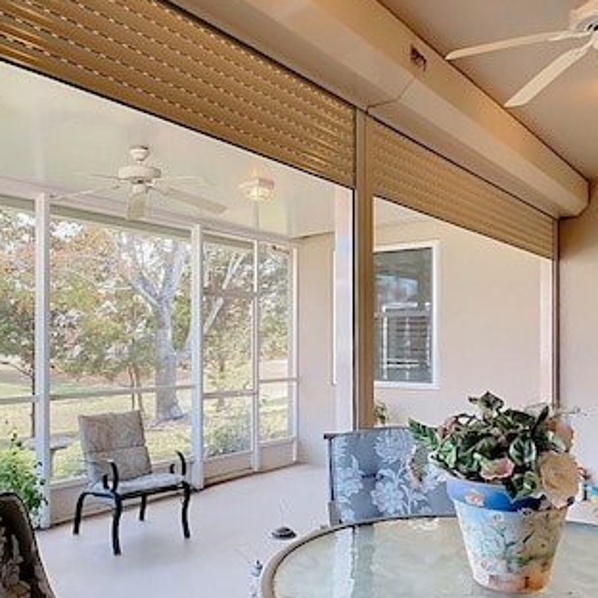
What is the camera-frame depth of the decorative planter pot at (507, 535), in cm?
142.7
